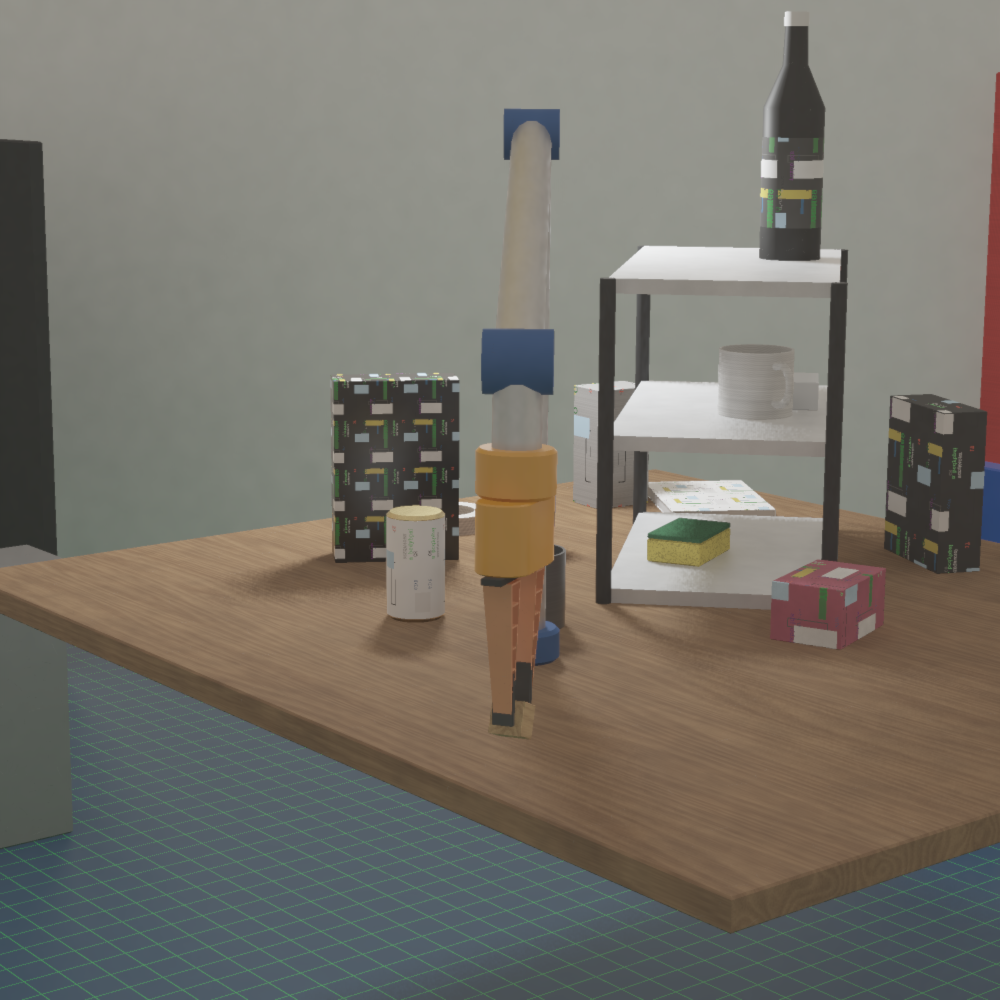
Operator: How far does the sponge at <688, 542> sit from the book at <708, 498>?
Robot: 0.43 m
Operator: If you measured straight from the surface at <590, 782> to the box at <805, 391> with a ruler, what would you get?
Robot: 0.91 m
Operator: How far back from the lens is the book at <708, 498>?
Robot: 3.05 m
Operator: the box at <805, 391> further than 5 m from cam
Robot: no
